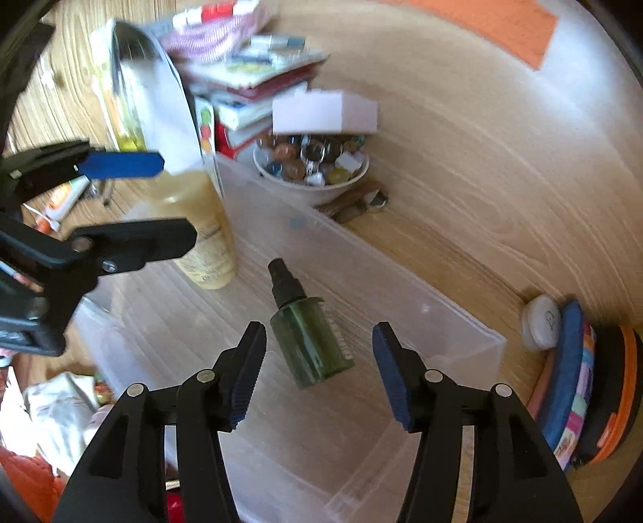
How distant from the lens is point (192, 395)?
0.065m

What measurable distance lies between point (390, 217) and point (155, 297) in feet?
0.851

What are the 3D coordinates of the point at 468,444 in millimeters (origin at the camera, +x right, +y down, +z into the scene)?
(140, 165, 155)

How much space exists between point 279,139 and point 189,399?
0.223 metres

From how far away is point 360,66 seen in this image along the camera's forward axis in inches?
7.08

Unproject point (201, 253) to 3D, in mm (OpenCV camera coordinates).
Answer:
(-78, -9, 154)

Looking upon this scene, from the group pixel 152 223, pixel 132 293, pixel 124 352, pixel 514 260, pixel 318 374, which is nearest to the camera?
pixel 152 223

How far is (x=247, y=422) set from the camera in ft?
0.514

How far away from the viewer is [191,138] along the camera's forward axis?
20.8 cm

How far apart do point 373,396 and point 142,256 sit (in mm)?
184

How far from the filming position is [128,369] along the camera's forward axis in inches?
6.25

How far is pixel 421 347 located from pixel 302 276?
12.1cm

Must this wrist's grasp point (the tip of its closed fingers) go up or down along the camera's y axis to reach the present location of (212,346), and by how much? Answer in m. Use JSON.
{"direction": "down", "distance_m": 0.028}

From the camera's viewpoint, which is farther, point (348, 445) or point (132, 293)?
point (132, 293)

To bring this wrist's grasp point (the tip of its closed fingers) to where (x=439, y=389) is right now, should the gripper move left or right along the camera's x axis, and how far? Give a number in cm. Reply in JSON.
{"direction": "right", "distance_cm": 3.9}

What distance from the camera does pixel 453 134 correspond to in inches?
7.04

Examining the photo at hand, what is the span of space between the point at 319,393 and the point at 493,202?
9.39 inches

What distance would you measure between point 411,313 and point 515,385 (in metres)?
0.170

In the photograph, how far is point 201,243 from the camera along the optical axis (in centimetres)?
14.8

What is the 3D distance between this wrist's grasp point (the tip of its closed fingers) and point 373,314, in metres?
0.091

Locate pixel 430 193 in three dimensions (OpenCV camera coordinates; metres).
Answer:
(0.121, -0.080, 0.240)

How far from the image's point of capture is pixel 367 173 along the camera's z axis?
26.7 centimetres

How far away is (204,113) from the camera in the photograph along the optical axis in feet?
0.597

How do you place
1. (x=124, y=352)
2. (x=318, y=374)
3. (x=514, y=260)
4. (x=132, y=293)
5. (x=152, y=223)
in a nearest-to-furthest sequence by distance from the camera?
(x=152, y=223)
(x=318, y=374)
(x=124, y=352)
(x=132, y=293)
(x=514, y=260)

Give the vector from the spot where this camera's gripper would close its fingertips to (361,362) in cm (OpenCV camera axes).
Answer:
(3.4, 4.0, 6.0)

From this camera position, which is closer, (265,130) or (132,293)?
(132,293)
